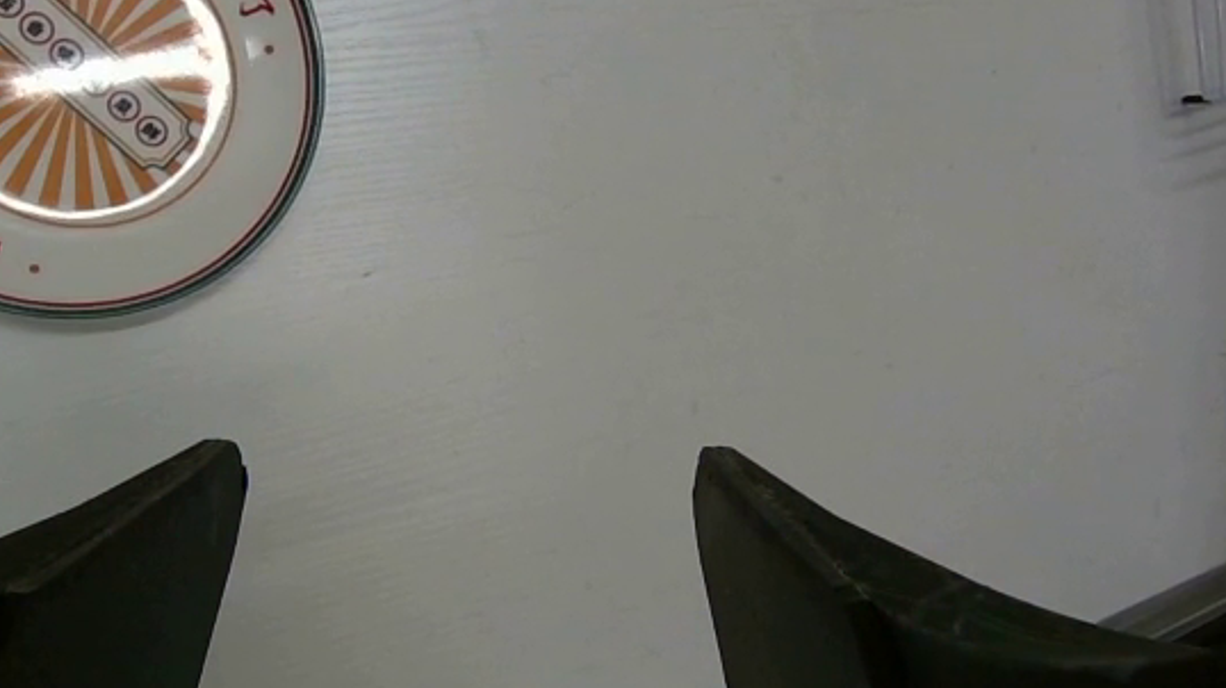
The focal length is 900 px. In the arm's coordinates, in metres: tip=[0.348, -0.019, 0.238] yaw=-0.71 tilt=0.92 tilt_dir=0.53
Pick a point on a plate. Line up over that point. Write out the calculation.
Plate: at (53, 80)
Where the gripper would land: (268, 387)
Gap right in the image ~ -0.076 m
Gap up in the image ~ 0.113 m
Image right, in the arm's axes = (cos(yaw), sin(yaw)) = (cos(-0.71), sin(-0.71)) = (0.758, -0.652)
Image up, in the arm's axes = (-sin(yaw), cos(yaw)) = (0.652, 0.758)
Move = gap right * image right + gap up * image up = -0.076 * (0.758, -0.652) + 0.113 * (0.652, 0.758) = (0.016, 0.135) m
Goal = tip + move = (0.348, -0.019) + (0.016, 0.135) = (0.364, 0.116) m
Distance to move = sqrt(0.016**2 + 0.135**2) = 0.136 m
Lined up to begin with (within 0.02 m)? 0.136 >= 0.02, so no
